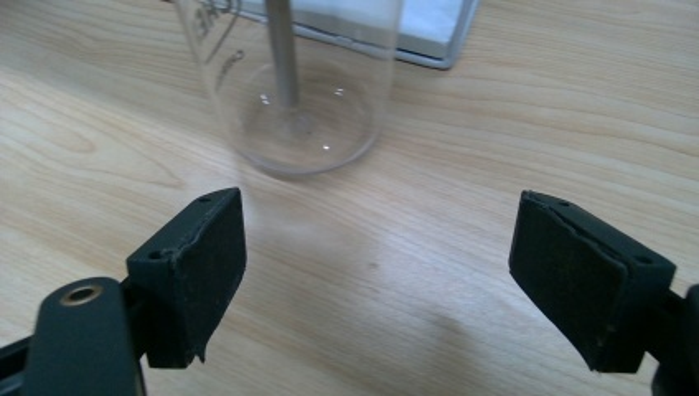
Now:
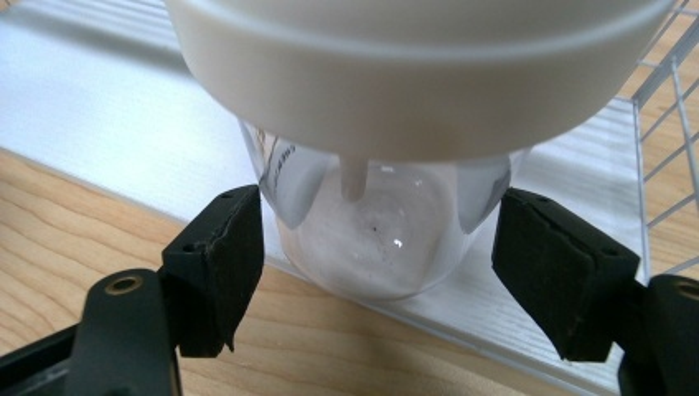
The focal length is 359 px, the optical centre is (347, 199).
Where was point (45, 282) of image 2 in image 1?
[70, 23]
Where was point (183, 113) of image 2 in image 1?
out of view
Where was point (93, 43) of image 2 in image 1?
out of view
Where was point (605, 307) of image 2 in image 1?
on the gripper
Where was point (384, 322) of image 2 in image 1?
[299, 37]
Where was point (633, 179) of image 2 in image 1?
out of view
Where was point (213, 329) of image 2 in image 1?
on the gripper
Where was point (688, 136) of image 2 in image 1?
out of view
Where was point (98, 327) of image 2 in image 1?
on the gripper
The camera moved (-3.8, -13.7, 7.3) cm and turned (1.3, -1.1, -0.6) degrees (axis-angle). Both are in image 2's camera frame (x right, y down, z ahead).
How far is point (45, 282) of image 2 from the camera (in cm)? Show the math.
Match in image 1: (70, 23)
Lens distortion: small
With the camera's turn undone = (70, 23) rotated by (-1.3, 1.1, 0.6) degrees = (85, 33)
Disparity in y = 33 - 282 = -249 px
Pixels from centre = 33 - 199 = -166 px
Depth = (focal length * move down - pixels from centre * move ahead) / disparity = (359 * (-13.7) - (-166) * 7.3) / (-249) = (-4918.3 - (-1211.8)) / (-249) = -3706.5 / (-249) = 14.9 cm
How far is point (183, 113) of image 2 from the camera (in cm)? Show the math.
Match in image 1: out of view, so can't triangulate
Depth by eye: about 18.0 cm
